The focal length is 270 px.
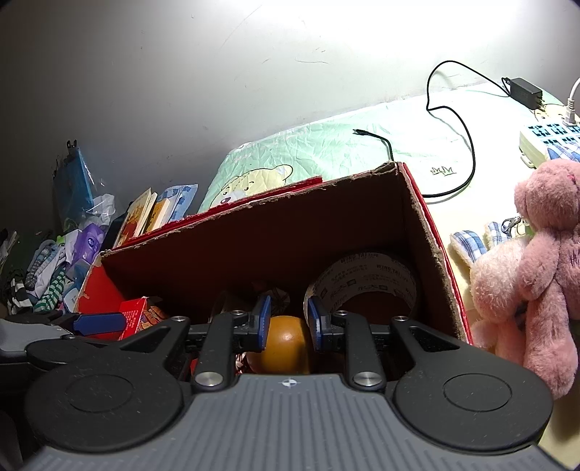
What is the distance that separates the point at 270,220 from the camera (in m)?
0.18

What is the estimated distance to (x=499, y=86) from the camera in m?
0.39

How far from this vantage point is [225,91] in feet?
1.68

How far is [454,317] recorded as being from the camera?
0.271 feet

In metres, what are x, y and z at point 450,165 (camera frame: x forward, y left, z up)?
(0.308, -0.214, 0.096)

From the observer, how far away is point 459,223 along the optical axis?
24.2 cm

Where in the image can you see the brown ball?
(287, 345)

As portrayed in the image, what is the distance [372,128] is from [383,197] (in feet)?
1.15

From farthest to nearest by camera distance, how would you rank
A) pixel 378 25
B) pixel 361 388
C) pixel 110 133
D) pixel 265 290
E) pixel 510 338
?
pixel 110 133
pixel 378 25
pixel 265 290
pixel 510 338
pixel 361 388

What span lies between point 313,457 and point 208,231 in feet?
0.55

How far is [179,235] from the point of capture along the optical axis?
0.625 feet

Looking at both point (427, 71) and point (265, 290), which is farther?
point (427, 71)

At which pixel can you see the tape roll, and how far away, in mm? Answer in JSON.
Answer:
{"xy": [367, 283], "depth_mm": 206}

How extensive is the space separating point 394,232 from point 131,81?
65.0 centimetres

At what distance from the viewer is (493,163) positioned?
0.28 m

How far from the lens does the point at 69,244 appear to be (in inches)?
21.44

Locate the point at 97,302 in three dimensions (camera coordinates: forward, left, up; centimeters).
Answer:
(19.6, 17.9, -6.1)

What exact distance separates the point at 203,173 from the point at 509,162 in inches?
25.94

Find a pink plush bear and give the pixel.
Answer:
[544, 261]

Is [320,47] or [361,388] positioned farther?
[320,47]
